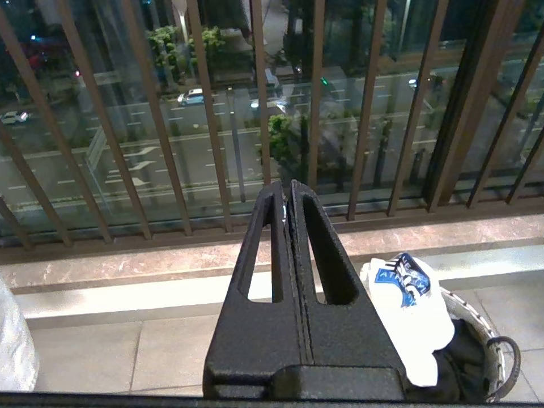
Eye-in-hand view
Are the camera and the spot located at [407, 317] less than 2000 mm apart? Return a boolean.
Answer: true
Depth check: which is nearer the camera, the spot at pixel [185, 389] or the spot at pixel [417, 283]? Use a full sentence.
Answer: Checking the spot at pixel [185, 389] against the spot at pixel [417, 283], the one with less depth is the spot at pixel [417, 283].
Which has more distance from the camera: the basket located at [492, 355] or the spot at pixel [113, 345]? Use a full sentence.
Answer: Between the basket located at [492, 355] and the spot at pixel [113, 345], the one that lies farther from the camera is the spot at pixel [113, 345].
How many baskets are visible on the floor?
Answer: There is one basket on the floor.
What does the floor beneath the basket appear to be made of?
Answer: Pale tiles
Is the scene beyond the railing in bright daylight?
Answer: No, it is dark outside.
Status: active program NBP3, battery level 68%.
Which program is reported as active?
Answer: Program NBP3
